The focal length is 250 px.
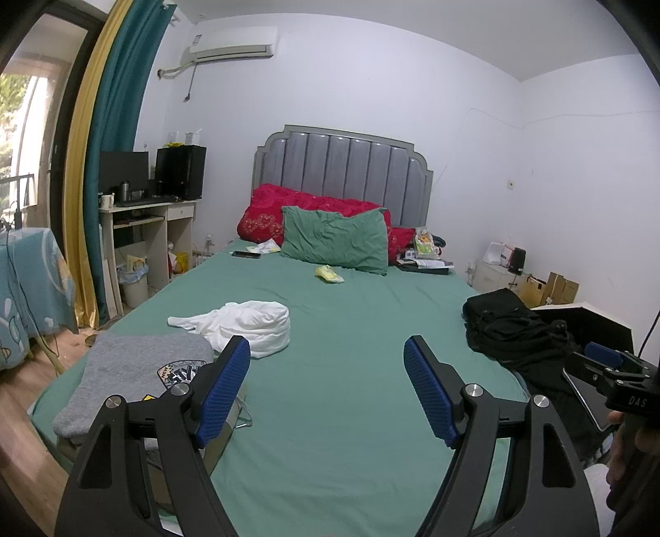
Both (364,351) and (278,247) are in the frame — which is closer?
(364,351)

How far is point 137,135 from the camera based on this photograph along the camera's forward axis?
146.3cm

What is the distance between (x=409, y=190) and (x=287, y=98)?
1.27 metres

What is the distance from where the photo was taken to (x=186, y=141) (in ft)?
5.28

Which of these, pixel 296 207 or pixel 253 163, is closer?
pixel 296 207

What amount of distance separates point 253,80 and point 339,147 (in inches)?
39.48

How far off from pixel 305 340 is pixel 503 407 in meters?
0.64

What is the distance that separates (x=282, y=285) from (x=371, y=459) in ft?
2.57

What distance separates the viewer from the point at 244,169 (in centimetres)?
190.2

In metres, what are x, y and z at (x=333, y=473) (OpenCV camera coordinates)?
(0.010, 0.317, 0.305)

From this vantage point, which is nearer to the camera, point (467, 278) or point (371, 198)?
point (371, 198)

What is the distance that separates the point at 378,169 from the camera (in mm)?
1891

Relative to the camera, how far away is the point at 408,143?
182.8cm

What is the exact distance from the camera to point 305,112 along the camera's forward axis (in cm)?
178.1

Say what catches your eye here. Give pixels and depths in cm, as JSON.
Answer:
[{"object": "crumpled white garment", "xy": [252, 321], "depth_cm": 59.2}, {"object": "green bed", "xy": [351, 371], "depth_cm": 56.8}, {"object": "folded grey sweatshirt", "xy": [132, 371], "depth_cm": 29.2}, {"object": "black clothes", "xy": [516, 330], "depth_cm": 62.7}, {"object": "green pillow", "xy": [334, 244], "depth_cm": 138.4}]

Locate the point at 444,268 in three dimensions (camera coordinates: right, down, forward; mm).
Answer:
(726, -13, 1461)

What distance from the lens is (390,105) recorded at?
1.77 metres

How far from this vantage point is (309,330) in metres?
0.73
